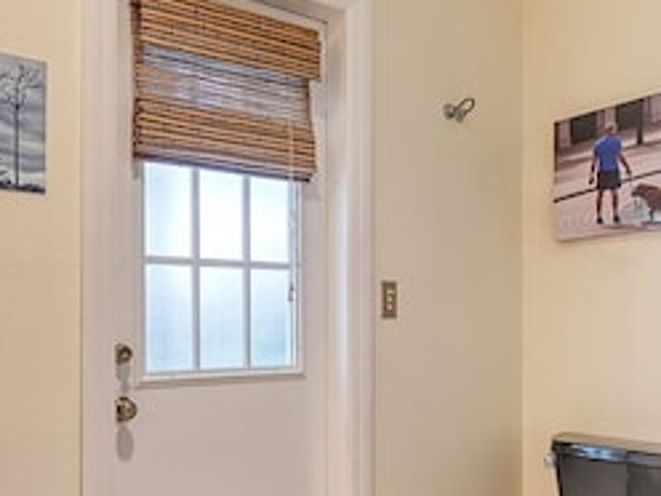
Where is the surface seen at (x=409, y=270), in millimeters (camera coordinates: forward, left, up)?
(2411, -229, -77)

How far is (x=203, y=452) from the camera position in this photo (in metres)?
1.97

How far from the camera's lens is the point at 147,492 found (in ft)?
6.02

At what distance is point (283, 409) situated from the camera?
85.3 inches

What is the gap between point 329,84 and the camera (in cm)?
233

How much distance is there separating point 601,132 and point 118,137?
1.55m

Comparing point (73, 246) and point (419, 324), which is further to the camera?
point (419, 324)

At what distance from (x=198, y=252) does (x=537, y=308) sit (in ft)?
4.26

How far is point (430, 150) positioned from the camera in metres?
2.51

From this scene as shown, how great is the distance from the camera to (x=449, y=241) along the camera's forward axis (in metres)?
2.55

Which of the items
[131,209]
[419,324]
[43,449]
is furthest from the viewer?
[419,324]

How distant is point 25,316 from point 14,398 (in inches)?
7.1

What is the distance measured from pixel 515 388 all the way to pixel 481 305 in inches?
13.6

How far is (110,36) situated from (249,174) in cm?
57

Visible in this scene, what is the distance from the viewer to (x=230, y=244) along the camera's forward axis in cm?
210

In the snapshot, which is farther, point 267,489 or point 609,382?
point 609,382

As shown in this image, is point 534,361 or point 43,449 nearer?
point 43,449

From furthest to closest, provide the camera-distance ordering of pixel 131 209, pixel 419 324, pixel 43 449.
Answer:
1. pixel 419 324
2. pixel 131 209
3. pixel 43 449

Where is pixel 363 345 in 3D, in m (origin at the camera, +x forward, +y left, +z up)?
(2.24, -0.09, -0.29)

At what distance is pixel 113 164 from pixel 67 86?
0.65 ft

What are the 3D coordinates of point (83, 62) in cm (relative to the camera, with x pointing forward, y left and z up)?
(168, 57, 42)

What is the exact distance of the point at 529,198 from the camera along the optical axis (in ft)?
9.19

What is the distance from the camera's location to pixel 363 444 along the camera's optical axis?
2.21 meters
